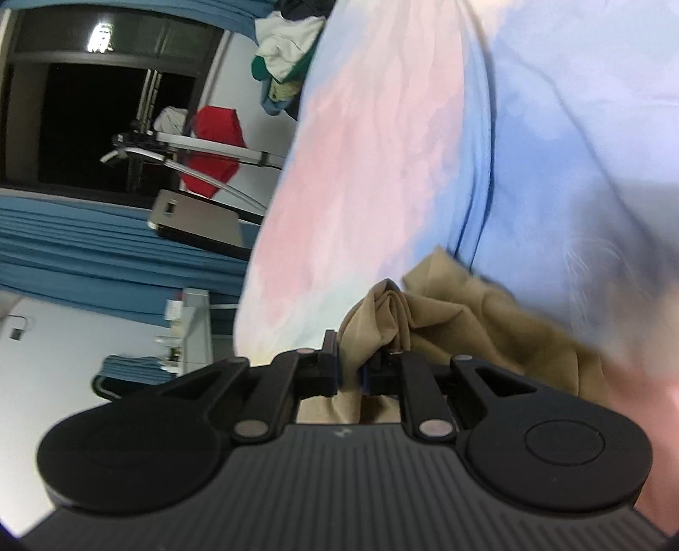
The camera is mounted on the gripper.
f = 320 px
Looking at the blue-pink bedding near x=382, y=148 and the surface at x=453, y=271, the one further back is the blue-pink bedding near x=382, y=148.
Looking at the surface at x=436, y=328 and the surface at x=206, y=75, the one further back is the surface at x=206, y=75.
Looking at the surface at x=111, y=104 and the surface at x=474, y=123, the one further back is the surface at x=111, y=104.
Looking at the surface at x=486, y=118 and the surface at x=559, y=297, the one further back is the surface at x=486, y=118.
In the real scene, the blue-pink bedding near x=382, y=148 and the surface at x=474, y=123 are separated by 121 millimeters, point to point.
